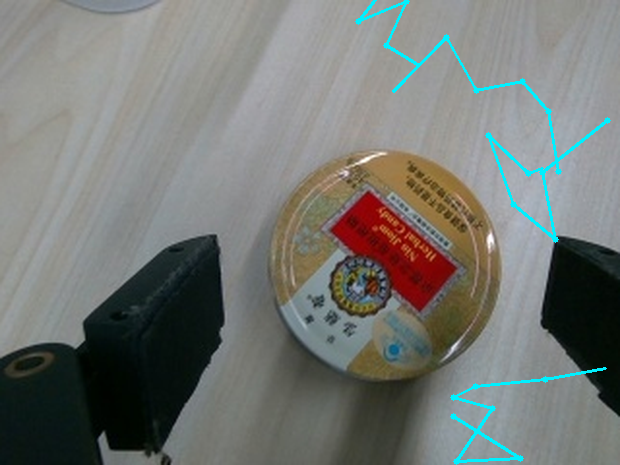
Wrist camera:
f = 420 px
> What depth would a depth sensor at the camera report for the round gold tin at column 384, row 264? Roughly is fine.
Close to 5 inches.
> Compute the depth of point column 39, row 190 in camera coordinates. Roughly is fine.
Its depth is about 6 inches.
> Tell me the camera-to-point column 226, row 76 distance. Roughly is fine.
Maybe 7 inches.
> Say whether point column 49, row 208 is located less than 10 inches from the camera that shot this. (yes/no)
yes
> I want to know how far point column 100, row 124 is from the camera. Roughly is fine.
6 inches, roughly.
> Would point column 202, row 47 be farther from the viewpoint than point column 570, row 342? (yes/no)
yes
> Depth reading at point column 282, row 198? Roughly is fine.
6 inches or so.
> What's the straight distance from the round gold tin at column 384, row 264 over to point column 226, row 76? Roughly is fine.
Around 4 inches.
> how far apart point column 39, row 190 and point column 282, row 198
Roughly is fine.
Around 3 inches, point to point.
